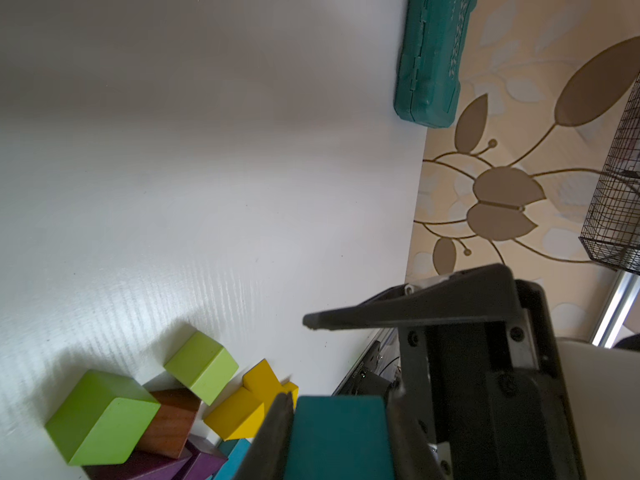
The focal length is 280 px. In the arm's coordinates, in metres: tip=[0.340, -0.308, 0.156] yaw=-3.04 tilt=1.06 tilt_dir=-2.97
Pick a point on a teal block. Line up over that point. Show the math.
Teal block: at (338, 447)
Going straight down, the gripper lands at: (126, 294)
Gap right in the image ~ -0.015 m, after correcting for the viewing angle (in raw pixels, the point is right of the landing spot)
Gap up in the image ~ 0.008 m, after correcting for the viewing angle (in raw pixels, the point is below the landing spot)
Image right, in the arm's axes = (cos(yaw), sin(yaw)) = (cos(-3.04), sin(-3.04)) = (-0.995, -0.101)
Image up, in the arm's axes = (-sin(yaw), cos(yaw)) = (0.101, -0.995)
Move = gap right * image right + gap up * image up = -0.015 * (-0.995, -0.101) + 0.008 * (0.101, -0.995) = (0.016, -0.006) m
Goal = tip + move = (0.340, -0.308) + (0.016, -0.006) = (0.356, -0.314) m
Distance to move = sqrt(0.016**2 + (-0.006)**2) = 0.017 m
Lined up before moving (within 0.02 m)? 0.017 < 0.02, so yes
